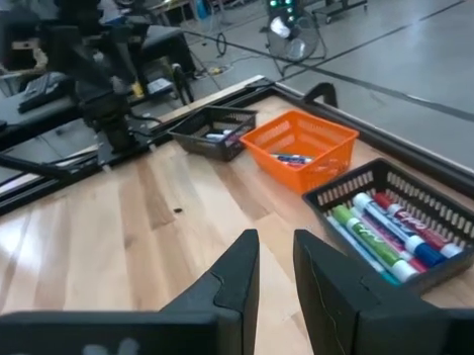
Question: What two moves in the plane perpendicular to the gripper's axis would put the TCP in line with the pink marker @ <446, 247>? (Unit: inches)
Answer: The in-plane displacement from the gripper axis to the pink marker @ <446, 247> amounts to 7.0 in to the right and 4.2 in down.

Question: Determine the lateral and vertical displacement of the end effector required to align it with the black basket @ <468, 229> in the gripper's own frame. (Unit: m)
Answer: The gripper should go 0.191 m to the right and 0.085 m down.

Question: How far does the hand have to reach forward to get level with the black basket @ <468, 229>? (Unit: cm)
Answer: Looks like 16.4 cm.

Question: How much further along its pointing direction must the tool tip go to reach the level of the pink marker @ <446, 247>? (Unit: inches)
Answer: Still 6.6 in.

